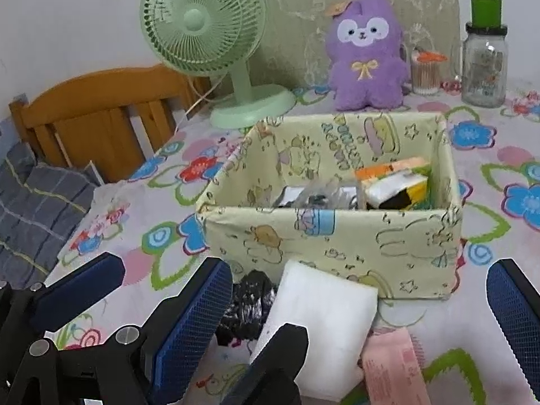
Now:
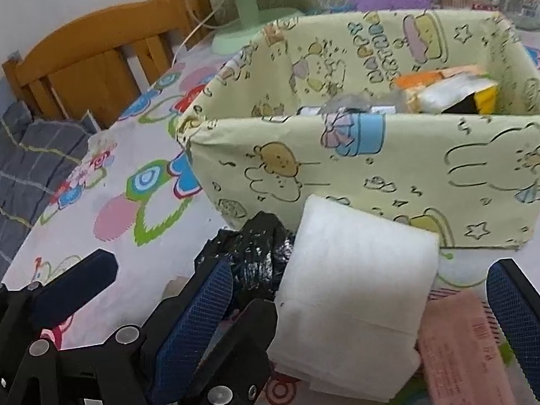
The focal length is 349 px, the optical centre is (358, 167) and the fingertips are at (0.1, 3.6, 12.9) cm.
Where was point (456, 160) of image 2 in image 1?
[383, 239]
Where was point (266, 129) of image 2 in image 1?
[259, 216]
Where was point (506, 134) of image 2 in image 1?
[416, 223]
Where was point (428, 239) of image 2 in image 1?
[370, 292]
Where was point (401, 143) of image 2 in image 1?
[346, 229]
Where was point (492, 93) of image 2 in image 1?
[422, 186]
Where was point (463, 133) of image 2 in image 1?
[386, 223]
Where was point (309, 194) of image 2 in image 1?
[288, 259]
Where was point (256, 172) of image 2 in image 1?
[251, 243]
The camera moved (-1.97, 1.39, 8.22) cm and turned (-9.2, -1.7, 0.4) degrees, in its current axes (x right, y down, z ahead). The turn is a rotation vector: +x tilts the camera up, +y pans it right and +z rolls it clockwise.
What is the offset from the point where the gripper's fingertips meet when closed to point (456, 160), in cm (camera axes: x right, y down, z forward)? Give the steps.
Same point in image 1: (383, 239)
Lens distortion: small
With the camera's turn undone = (383, 239) rotated by (9.2, 1.7, -0.4) degrees = (393, 182)
Shift in x = 393 - 456 = -63 px
Pixels from centre = 393 - 358 = 35 px
Depth = (focal length × move right - pixels from centre × move ahead) / shift = (349 × (-1.97) - 35 × 8.22) / (-63) = (-687.53 - 287.7) / (-63) = -975.23 / (-63) = 15.5 cm
Right of the camera = (x - centre x) × depth / focal length = (456 - 358) × 15.5 / 349 = 4.4 cm
Down from the camera = (y - centre y) × depth / focal length = (160 - 167) × 15.5 / 349 = -0.3 cm
From the fingertips = (right, down, depth) - fingertips = (4.4, -0.3, 15.5) - (0.1, 3.6, 12.9) = (4.3, -3.9, 2.6) cm
Between the fingers? no
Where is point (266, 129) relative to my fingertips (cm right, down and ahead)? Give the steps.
Same point in image 1: (259, 216)
Lens distortion: too large to triangulate
Depth ≈ 15.4 cm
Right of the camera ≈ -4.2 cm
Down from the camera ≈ -1.8 cm
From the fingertips = (right, down, depth) - fingertips = (-4.2, -1.8, 15.4) - (0.1, 3.6, 12.9) = (-4.3, -5.4, 2.5) cm
Between the fingers? no
